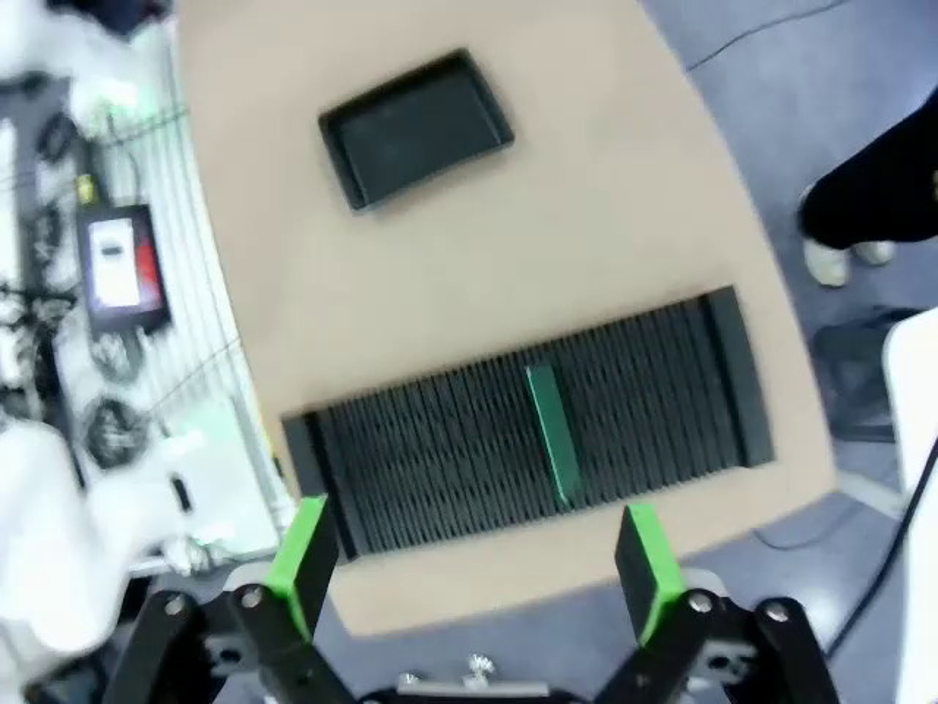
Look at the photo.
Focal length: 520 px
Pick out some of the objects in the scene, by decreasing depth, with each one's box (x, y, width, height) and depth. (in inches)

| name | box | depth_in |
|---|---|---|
| black plastic tray | [320, 48, 194, 162] | 21.4 |
| black slotted rack | [286, 289, 488, 268] | 19.5 |

